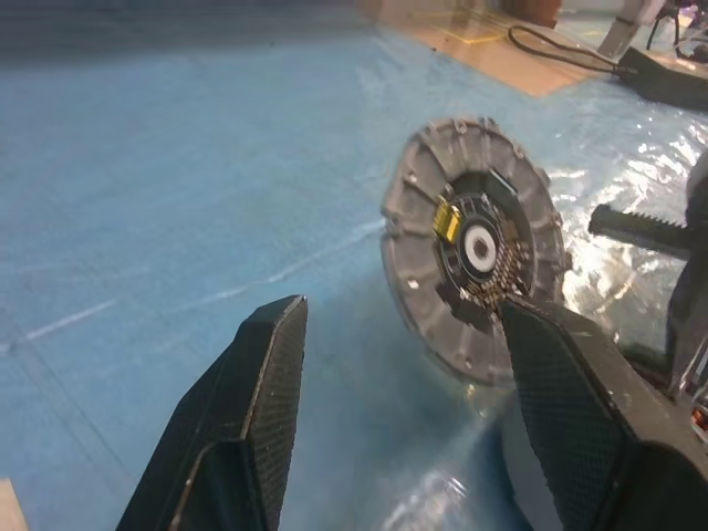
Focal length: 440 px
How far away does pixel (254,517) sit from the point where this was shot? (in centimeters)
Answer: 6.6 cm
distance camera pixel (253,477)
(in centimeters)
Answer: 6.4 cm
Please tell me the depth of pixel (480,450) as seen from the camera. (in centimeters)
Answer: 16.9 cm
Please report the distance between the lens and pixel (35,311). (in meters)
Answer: 0.174 m
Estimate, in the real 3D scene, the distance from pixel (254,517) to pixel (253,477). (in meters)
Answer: 0.008 m
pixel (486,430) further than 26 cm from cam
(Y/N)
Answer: N
